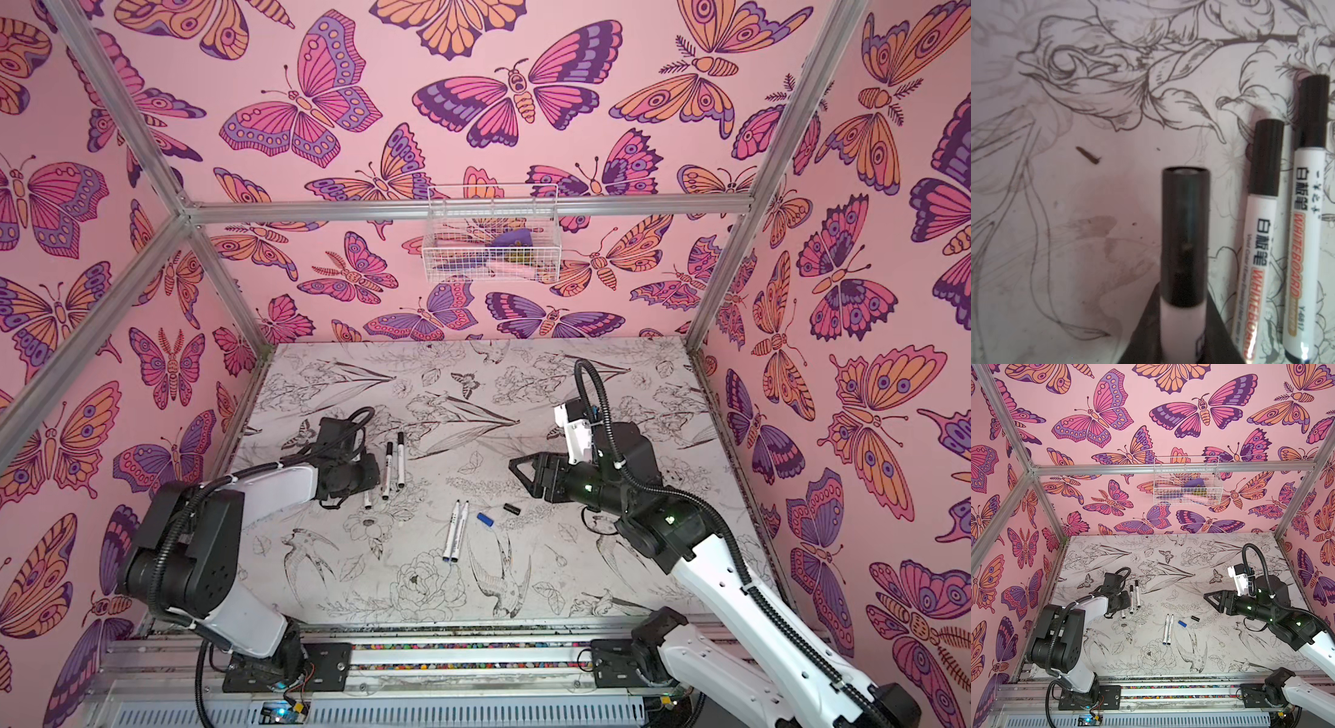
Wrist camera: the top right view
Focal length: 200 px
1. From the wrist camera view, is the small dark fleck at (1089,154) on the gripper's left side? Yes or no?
Yes.
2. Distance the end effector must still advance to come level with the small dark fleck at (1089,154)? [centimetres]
~2 cm.
